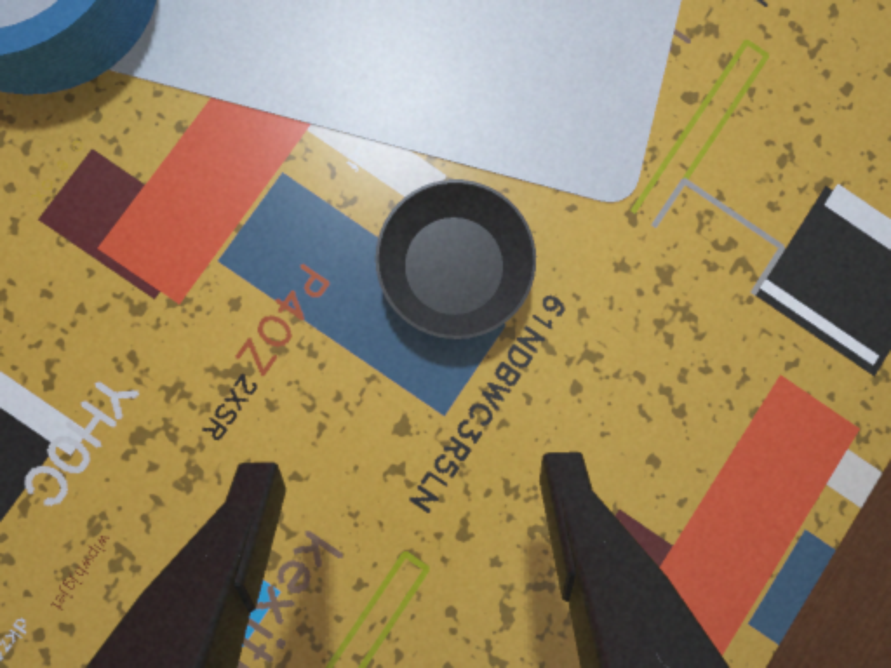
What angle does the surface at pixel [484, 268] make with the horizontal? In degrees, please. 0 deg.
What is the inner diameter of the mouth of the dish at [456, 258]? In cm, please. 5.4 centimetres.
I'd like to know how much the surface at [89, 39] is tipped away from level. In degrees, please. 90 deg.
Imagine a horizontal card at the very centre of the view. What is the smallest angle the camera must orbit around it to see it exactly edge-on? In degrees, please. 86 deg.
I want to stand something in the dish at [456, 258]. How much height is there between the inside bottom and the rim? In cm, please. 1.4 centimetres.
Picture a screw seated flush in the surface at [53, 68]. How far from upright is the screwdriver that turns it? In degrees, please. 90 deg.
